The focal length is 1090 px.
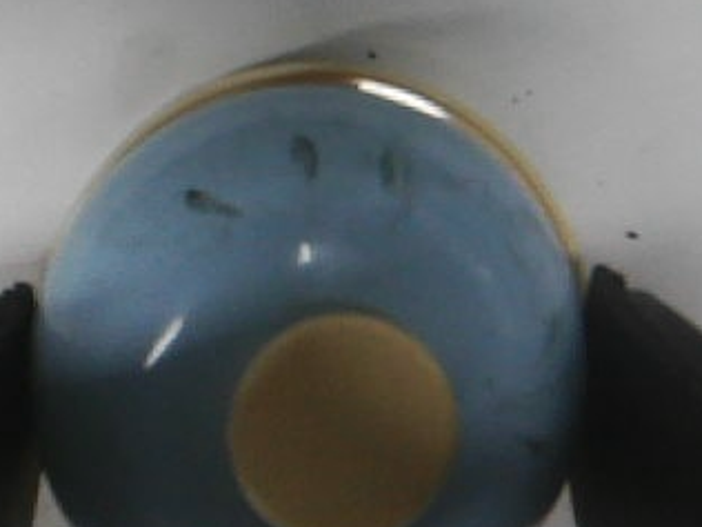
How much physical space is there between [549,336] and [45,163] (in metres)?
0.07

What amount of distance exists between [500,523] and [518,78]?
6.0 centimetres

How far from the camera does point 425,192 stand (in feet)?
0.33

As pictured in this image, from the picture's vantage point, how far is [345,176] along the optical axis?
98 mm

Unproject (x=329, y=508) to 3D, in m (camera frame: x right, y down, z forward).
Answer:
(-0.002, 0.021, 0.098)

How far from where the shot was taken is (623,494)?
10.8 centimetres

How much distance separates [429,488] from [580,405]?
20 mm

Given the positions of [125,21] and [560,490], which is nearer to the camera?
[560,490]

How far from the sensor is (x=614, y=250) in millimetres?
145

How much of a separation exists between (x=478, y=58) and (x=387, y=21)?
0.01m

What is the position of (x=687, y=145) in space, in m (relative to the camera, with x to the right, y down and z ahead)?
(0.044, -0.015, 0.144)

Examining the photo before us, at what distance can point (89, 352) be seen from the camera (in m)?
0.10

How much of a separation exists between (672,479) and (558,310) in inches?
0.69

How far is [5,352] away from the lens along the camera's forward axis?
10.7cm

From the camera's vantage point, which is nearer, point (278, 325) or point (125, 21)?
point (278, 325)

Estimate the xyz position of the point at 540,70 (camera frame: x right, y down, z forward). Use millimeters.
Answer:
(25, -25, 140)

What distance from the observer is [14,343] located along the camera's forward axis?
0.11 meters

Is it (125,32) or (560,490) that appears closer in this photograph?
(560,490)

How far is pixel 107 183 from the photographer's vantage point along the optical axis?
10.5 cm

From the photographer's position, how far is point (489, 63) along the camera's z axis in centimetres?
13.9
